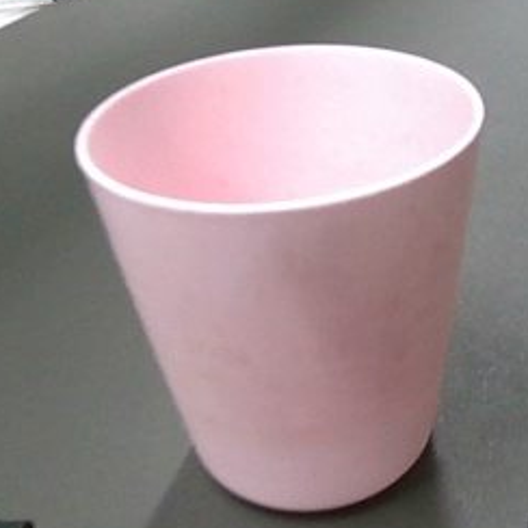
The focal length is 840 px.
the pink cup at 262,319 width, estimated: 6.4 centimeters.
